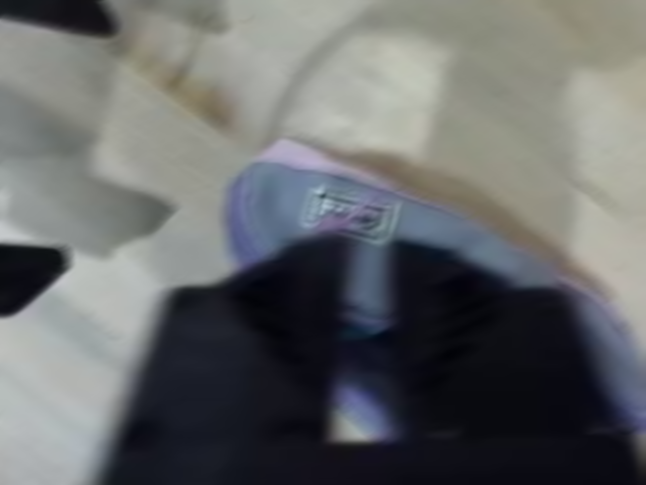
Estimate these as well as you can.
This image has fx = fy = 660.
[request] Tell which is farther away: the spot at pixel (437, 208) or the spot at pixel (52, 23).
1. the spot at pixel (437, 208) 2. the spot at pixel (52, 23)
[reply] 1
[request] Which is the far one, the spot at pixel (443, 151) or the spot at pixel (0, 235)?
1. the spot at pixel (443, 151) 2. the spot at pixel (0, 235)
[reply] 2
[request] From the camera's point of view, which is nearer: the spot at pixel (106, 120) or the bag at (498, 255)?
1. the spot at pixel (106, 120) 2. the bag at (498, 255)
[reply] 2
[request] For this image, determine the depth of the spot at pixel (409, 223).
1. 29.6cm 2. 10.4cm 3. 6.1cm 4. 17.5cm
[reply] 1
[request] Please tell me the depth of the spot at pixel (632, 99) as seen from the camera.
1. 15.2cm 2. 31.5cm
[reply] 2
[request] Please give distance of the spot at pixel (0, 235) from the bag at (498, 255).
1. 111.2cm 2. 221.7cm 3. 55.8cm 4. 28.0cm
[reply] 4
